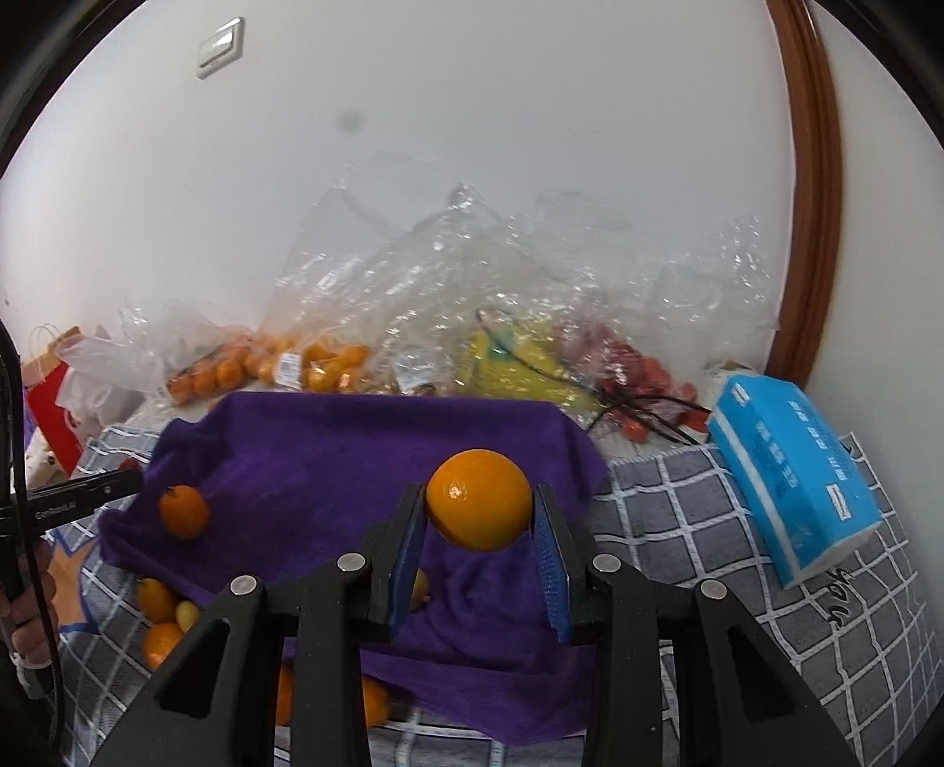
(1) If the blue tissue pack is tapped gently on its left side as the camera sees it, so it shifts a bit, are the orange @ (477, 496) and the blue tissue pack further apart or closer together afterwards?
Solution: Further apart
(2) For a viewer looking at a mirror reflection of this photo, which item sits on the right-hand side, the blue tissue pack or the orange @ (477, 496)?
Solution: The orange
(3) If a flash went off at the camera, which object would its light reach last, the blue tissue pack or the orange @ (477, 496)?
Solution: The blue tissue pack
(4) If a cord tied at the lens exactly reached the orange @ (477, 496), would it be too short for the blue tissue pack?
Solution: Yes
